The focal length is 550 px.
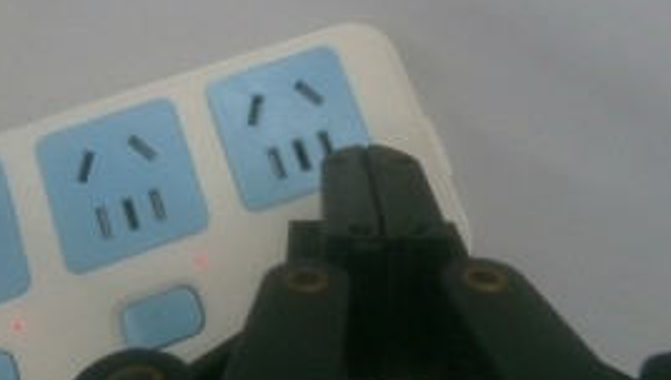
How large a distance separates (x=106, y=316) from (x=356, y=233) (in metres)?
0.072

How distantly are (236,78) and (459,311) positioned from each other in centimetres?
8.6

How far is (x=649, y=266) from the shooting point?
6.47 inches

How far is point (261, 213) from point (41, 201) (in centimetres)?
5.1

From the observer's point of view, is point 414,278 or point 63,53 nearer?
point 414,278

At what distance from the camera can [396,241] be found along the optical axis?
7.7 centimetres

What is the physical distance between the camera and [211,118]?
0.129m

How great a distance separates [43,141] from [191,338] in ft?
0.190

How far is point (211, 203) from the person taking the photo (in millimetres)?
126

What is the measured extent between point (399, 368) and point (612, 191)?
4.53 inches

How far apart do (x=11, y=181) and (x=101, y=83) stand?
0.150 ft

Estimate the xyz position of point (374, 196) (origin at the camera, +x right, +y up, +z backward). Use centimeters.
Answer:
(0.6, -0.1, -8.8)

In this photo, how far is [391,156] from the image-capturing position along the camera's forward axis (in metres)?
0.098

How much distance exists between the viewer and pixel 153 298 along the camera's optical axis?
0.122 metres

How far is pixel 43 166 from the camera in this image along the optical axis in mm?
124

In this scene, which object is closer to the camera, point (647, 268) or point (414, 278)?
point (414, 278)

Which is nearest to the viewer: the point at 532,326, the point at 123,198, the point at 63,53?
the point at 532,326

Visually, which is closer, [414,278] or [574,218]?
[414,278]

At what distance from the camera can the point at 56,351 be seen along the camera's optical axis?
119 millimetres

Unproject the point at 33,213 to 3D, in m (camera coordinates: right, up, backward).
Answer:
(-0.069, -0.005, -0.123)

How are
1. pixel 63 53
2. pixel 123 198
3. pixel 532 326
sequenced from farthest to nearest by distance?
pixel 63 53 > pixel 123 198 > pixel 532 326

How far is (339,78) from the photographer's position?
0.134 metres

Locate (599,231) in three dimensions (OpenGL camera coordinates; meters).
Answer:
(0.078, -0.012, -0.165)
